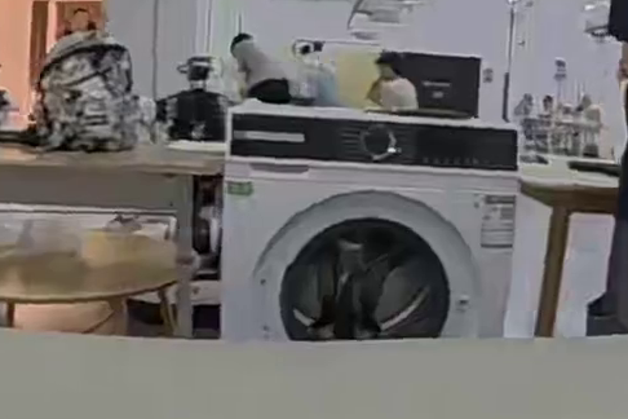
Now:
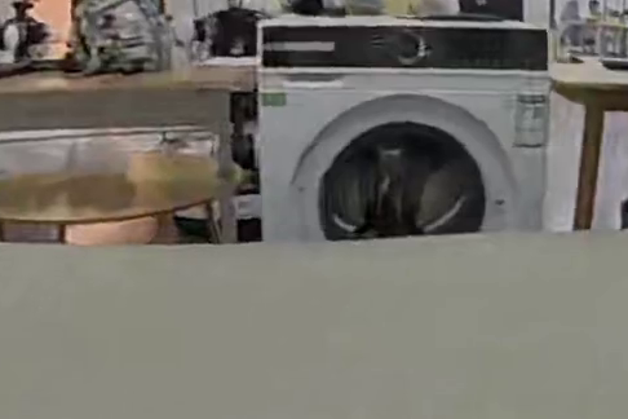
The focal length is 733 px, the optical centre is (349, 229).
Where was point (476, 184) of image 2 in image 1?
[438, 282]
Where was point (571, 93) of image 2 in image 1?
[539, 195]
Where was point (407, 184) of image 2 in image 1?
[366, 278]
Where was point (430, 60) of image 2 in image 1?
[400, 156]
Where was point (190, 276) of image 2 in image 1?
[157, 371]
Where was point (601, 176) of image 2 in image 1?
[565, 278]
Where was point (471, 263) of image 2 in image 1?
[447, 368]
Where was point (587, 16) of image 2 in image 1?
[540, 111]
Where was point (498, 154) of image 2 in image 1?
[463, 253]
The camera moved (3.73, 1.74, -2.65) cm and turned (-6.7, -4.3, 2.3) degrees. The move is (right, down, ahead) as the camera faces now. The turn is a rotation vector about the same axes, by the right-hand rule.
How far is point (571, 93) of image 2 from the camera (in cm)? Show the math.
Same point in image 1: (539, 195)
Lens distortion: too large to triangulate
Estimated depth ≈ 146.0 cm
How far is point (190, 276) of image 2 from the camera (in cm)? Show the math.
Same point in image 1: (157, 371)
Lens distortion: too large to triangulate
Estimated depth ≈ 86.3 cm
